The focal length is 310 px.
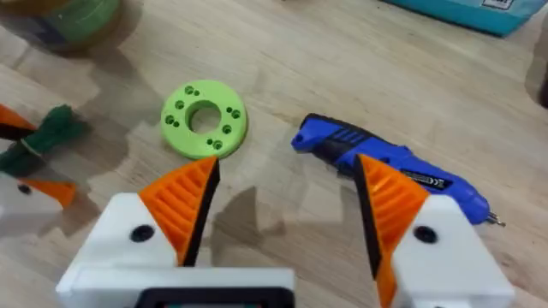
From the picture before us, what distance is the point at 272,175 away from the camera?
13.22 inches

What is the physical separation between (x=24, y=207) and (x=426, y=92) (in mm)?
401

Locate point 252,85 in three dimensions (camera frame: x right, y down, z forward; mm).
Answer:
(-30, -74, 361)

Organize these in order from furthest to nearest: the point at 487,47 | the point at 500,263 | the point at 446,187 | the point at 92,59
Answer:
1. the point at 487,47
2. the point at 92,59
3. the point at 500,263
4. the point at 446,187

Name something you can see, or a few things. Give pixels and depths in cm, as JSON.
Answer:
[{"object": "blue screwdriver", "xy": [409, 163], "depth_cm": 30.5}]

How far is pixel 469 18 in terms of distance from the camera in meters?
0.381

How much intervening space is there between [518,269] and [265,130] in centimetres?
30.1

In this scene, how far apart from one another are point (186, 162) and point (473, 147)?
0.321 m

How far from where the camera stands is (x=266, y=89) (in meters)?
0.361

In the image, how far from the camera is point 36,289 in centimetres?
29.8

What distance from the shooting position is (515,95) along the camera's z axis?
0.374 meters

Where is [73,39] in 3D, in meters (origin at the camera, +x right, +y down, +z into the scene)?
(-0.216, -0.116, 0.331)

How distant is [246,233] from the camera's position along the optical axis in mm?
320

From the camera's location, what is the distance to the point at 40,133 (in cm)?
31.2

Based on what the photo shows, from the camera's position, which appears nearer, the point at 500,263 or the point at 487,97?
the point at 500,263

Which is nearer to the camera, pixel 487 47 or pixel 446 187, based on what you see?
pixel 446 187

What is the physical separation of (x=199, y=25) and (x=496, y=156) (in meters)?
0.376

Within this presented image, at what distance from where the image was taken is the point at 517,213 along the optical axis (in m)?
0.338
